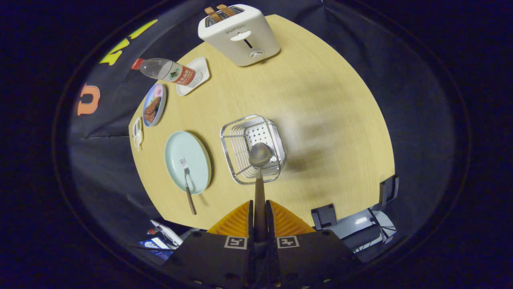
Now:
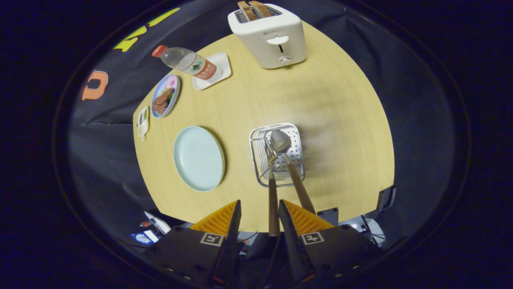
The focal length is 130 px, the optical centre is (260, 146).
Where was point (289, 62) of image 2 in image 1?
[262, 56]
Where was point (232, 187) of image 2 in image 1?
[221, 188]
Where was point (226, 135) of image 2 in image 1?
[210, 137]
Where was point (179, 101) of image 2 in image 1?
[166, 109]
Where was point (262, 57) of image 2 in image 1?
[233, 55]
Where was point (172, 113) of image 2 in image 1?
[162, 121]
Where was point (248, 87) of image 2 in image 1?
[226, 87]
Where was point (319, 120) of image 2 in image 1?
[300, 112]
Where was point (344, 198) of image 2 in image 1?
[339, 193]
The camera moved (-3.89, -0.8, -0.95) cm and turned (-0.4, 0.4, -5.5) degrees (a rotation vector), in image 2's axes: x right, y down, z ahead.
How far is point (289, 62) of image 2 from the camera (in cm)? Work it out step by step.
Same point in image 1: (262, 56)
Lens distortion: too large to triangulate
Estimated depth ≈ 22.1 cm
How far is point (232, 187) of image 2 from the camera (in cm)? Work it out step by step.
Same point in image 1: (221, 188)
Lens distortion: too large to triangulate
Estimated depth ≈ 31.6 cm
